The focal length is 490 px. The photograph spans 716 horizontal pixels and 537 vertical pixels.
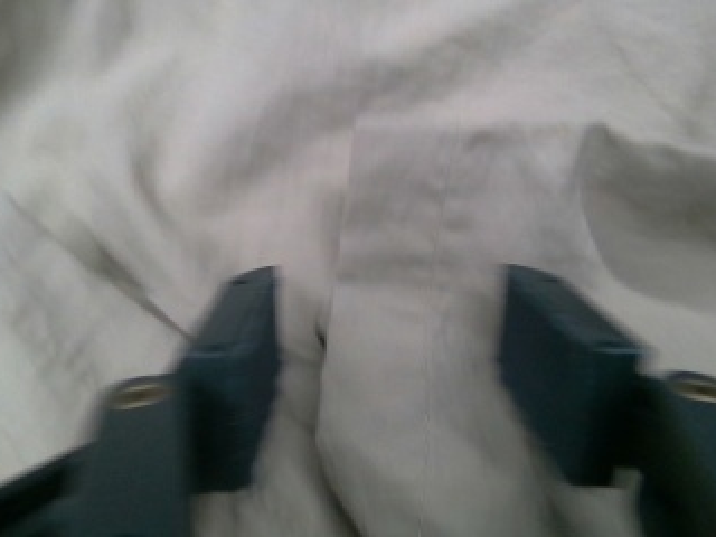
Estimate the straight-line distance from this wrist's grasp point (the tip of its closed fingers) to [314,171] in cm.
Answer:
5.7

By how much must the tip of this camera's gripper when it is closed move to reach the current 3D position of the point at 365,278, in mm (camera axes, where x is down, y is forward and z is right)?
(-4, 5, -5)

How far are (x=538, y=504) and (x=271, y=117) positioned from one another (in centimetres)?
12.9

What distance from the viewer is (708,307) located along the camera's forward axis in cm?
10.7

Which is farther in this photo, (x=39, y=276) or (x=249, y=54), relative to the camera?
(x=249, y=54)

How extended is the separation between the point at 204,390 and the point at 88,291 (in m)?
0.081

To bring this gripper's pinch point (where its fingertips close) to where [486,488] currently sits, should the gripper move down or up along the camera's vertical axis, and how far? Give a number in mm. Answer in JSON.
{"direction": "down", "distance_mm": 33}

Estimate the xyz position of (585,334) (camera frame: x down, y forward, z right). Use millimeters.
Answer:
(10, 70, 33)

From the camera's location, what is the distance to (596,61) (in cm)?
15.5

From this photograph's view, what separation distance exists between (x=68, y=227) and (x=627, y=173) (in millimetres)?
154

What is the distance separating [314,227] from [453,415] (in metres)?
0.068

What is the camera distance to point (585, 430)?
6.9 centimetres

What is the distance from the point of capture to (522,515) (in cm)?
8.7

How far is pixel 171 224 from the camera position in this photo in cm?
14.0

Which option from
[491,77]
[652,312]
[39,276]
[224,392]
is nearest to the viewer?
[224,392]

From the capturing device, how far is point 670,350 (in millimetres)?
99

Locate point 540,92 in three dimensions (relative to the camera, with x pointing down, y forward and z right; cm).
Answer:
(-5.5, 15.2, 5.7)

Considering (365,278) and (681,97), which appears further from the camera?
(681,97)

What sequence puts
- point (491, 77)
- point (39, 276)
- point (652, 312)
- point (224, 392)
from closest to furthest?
point (224, 392) → point (652, 312) → point (39, 276) → point (491, 77)

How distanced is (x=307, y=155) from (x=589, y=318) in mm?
103

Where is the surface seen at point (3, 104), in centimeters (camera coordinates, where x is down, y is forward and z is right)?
(-5.8, 16.7, -12.4)

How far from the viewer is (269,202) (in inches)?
5.70

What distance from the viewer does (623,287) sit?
11.4 centimetres

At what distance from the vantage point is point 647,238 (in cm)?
12.1

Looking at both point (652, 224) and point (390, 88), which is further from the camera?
point (390, 88)

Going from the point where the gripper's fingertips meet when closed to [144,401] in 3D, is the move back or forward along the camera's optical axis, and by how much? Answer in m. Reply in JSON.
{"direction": "back", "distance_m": 0.049}

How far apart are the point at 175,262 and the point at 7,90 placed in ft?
0.330
